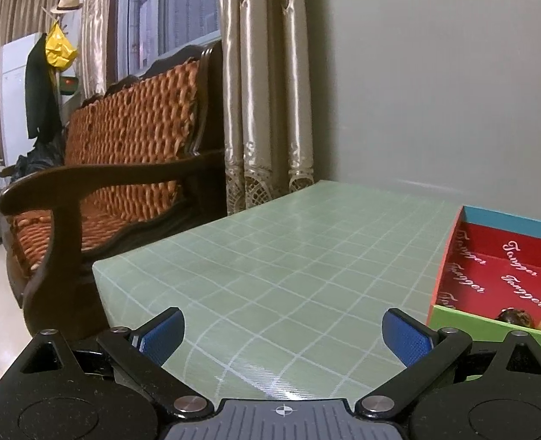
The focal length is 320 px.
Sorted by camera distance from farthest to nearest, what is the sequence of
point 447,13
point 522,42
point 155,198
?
point 155,198 > point 447,13 > point 522,42

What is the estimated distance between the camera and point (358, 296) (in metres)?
0.275

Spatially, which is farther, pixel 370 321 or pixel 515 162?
pixel 515 162

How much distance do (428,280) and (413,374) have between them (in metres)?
0.254

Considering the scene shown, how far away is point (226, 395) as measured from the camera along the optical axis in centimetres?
19.7

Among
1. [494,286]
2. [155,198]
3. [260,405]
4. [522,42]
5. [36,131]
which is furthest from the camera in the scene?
[36,131]

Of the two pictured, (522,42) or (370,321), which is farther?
(522,42)

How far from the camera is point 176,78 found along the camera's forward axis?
2.919ft

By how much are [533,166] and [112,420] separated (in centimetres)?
69.6

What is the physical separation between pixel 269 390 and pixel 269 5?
776mm

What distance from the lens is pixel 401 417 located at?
55 mm

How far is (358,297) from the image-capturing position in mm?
273

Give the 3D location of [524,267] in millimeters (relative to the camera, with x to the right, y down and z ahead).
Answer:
(300, 53, 289)

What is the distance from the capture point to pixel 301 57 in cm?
67.6

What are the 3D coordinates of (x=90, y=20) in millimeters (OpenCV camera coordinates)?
(-1138, -1258, 1483)

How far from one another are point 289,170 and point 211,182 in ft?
0.684

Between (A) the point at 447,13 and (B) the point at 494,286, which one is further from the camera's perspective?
(A) the point at 447,13

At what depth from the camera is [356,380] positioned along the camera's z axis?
180 millimetres

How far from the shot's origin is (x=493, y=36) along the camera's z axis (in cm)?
44.3

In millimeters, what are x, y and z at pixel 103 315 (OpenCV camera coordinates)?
(-382, 211, 636)

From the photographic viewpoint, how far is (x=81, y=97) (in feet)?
5.806

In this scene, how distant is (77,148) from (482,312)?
1.933 meters

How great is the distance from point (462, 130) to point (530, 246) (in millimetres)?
349
